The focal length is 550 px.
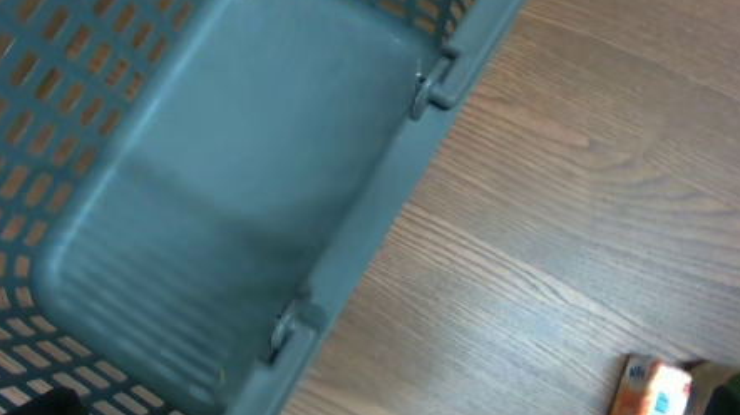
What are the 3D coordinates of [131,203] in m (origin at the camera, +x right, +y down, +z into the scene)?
(-0.201, -0.003, 0.461)

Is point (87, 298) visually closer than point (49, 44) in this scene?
No

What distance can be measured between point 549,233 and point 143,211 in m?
0.34

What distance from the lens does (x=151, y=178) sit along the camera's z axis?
1.521 ft

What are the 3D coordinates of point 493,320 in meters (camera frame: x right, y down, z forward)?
(0.102, 0.093, 0.444)

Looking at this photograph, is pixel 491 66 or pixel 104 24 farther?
pixel 491 66

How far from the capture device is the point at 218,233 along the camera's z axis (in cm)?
45.2

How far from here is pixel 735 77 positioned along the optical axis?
0.47 metres

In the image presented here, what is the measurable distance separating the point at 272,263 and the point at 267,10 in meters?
0.22

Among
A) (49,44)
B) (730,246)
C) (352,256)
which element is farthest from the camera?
(730,246)

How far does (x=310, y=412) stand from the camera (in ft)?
1.45

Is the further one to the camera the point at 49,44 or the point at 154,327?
the point at 154,327

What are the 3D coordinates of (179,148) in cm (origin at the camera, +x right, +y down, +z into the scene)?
(-16.2, -5.0, 46.7)

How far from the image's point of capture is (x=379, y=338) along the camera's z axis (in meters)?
0.45

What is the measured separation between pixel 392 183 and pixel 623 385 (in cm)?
32.3

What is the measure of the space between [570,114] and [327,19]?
0.23m

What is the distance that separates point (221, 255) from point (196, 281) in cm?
3.0

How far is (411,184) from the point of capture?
0.20 m

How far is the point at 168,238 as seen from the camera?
1.488 feet

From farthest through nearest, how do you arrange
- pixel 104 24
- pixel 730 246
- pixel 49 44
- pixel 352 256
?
pixel 730 246 → pixel 104 24 → pixel 49 44 → pixel 352 256

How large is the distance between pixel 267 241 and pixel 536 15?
31.2 centimetres

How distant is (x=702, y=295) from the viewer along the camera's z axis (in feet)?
1.43

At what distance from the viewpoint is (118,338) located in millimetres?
439
